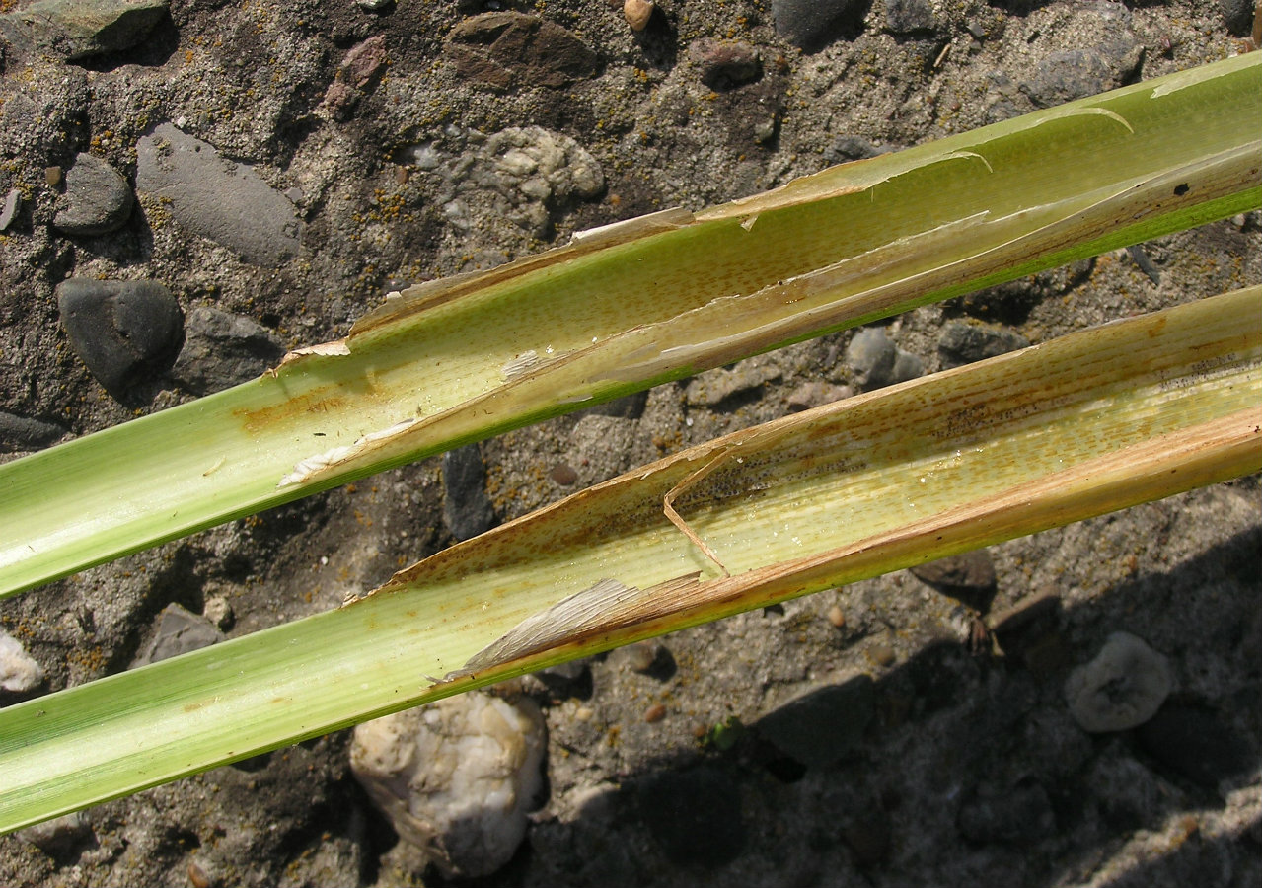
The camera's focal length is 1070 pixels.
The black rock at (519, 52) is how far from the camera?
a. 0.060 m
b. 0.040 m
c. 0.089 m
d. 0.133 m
d. 0.133 m
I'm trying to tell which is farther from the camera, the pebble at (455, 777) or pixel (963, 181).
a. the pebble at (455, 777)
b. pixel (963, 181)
a. the pebble at (455, 777)
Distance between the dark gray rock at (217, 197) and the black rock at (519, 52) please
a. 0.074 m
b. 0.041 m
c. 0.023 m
b. 0.041 m
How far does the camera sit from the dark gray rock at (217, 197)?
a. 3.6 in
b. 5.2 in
b. 5.2 in
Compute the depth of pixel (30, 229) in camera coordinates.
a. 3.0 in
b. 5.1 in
b. 5.1 in
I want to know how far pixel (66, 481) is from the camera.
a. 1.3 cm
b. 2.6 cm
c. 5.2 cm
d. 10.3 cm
d. 10.3 cm
